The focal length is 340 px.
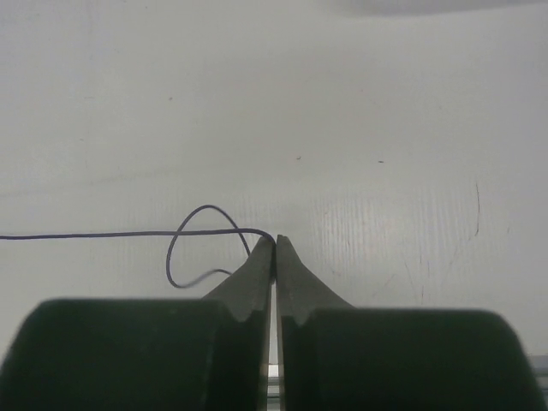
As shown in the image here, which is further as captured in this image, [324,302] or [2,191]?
[2,191]

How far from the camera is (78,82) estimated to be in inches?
13.95

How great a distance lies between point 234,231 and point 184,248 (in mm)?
52

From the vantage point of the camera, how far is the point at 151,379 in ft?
0.09

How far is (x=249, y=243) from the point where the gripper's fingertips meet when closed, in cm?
18.1

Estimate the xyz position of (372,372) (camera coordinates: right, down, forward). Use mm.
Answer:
(8, 15, 29)

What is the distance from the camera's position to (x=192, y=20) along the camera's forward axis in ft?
1.17

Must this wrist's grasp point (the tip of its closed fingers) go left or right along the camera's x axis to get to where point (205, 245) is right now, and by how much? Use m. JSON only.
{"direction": "left", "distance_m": 0.067}

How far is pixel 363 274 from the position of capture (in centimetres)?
32.1

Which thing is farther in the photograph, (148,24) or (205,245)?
(148,24)

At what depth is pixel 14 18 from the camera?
0.37m

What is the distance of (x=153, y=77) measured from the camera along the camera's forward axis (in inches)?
13.83

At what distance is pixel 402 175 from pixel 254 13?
0.751ft

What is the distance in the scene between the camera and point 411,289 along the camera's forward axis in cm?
31.7

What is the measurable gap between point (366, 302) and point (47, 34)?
43.8cm

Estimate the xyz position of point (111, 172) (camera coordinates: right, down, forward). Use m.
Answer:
(-0.168, -0.033, 0.341)

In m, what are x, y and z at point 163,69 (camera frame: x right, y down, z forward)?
(-0.118, -0.142, 0.351)

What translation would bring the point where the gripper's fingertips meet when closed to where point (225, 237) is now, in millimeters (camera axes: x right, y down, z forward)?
(-48, 15, 179)

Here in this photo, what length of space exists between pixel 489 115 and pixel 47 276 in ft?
1.55

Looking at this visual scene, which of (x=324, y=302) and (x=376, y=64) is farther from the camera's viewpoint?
(x=376, y=64)

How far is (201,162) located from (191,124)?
41 millimetres

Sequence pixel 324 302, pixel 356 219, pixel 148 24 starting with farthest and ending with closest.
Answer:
1. pixel 148 24
2. pixel 356 219
3. pixel 324 302

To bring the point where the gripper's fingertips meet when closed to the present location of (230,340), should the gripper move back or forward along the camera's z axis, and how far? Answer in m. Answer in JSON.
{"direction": "back", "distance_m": 0.109}

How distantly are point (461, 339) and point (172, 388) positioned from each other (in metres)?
0.03

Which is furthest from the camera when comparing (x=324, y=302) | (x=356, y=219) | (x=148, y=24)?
(x=148, y=24)

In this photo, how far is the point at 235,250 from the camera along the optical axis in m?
0.33

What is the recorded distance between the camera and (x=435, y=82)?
340 millimetres
